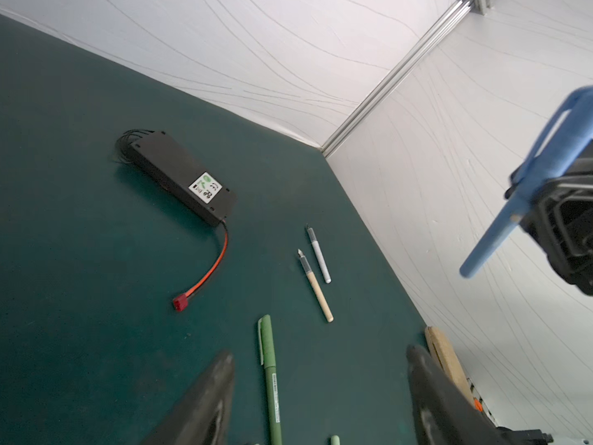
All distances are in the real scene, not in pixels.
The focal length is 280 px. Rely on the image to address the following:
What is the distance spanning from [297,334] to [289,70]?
1.750 ft

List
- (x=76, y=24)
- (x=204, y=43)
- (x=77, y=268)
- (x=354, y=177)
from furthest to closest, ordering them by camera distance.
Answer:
(x=354, y=177) > (x=204, y=43) > (x=76, y=24) > (x=77, y=268)

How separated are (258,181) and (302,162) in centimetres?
23.1

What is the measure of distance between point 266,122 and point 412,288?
580 millimetres

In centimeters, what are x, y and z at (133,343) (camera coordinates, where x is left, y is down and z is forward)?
(14.2, 9.9, 26.3)

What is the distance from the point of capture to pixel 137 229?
0.328 metres

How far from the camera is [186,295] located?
0.312m

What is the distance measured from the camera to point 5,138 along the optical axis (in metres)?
0.290

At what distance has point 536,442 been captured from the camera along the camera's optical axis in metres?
0.350

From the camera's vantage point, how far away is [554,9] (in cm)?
56.5

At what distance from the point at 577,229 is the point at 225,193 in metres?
0.387

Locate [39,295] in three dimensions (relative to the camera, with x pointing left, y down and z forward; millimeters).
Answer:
(203, 53, 242)

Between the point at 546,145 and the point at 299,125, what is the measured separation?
73.0cm

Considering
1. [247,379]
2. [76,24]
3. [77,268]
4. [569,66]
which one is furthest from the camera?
[569,66]

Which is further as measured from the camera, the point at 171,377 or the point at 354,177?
the point at 354,177

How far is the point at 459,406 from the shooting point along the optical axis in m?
0.068

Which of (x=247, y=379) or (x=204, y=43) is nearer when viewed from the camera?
(x=247, y=379)

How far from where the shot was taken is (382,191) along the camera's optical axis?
0.818 metres

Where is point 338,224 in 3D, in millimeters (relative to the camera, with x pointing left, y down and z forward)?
(-106, 1, 676)

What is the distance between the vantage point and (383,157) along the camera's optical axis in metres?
0.822

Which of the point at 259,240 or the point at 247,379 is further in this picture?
the point at 259,240

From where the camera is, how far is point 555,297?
0.560 m

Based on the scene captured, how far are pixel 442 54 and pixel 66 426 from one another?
3.125 feet
